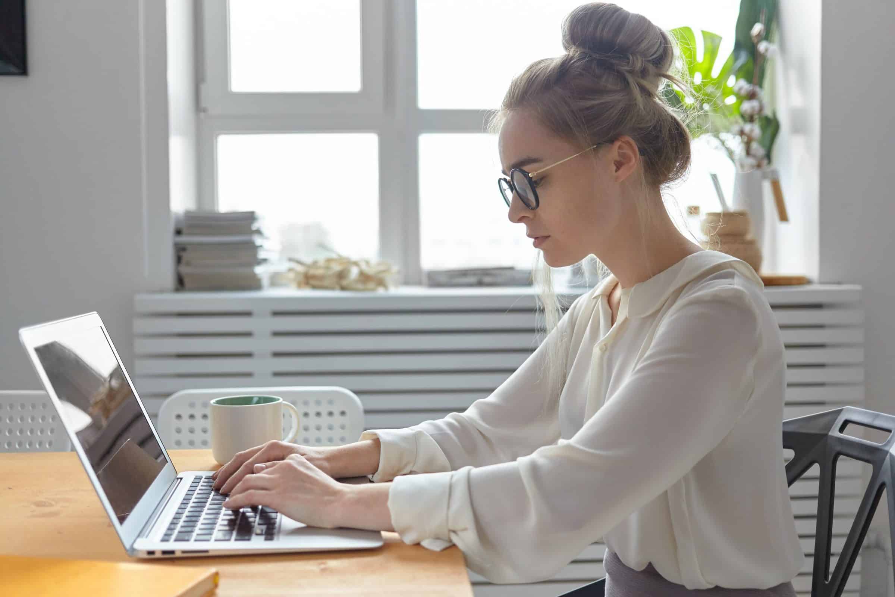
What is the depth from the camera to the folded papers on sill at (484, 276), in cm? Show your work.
Edge pixels: (424, 277), (532, 276)
True size across the view ≈ 30.3 cm
Apparent size = sqrt((532 - 424)^2 + (277 - 276)^2) = 108 px
Focal length ≈ 810 px
Depth = focal length * true size / apparent size = 810 * 30.3 / 108 = 227.2 cm
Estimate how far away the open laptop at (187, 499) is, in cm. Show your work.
Edge pixels: (23, 328), (311, 550)
True size across the view ≈ 38.5 cm
Apparent size = sqrt((311 - 23)^2 + (550 - 328)^2) = 364 px
Depth = focal length * true size / apparent size = 810 * 38.5 / 364 = 85.7 cm
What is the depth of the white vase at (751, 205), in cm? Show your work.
Edge pixels: (760, 171), (760, 247)
True size across the view ≈ 21.3 cm
Apparent size = 247 - 171 = 76 px
Depth = focal length * true size / apparent size = 810 * 21.3 / 76 = 227.0 cm
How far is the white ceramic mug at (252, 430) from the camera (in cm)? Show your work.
Edge pixels: (210, 427), (299, 427)
True size across the view ≈ 12.0 cm
Apparent size = 299 - 210 = 89 px
Depth = focal length * true size / apparent size = 810 * 12.0 / 89 = 109.2 cm
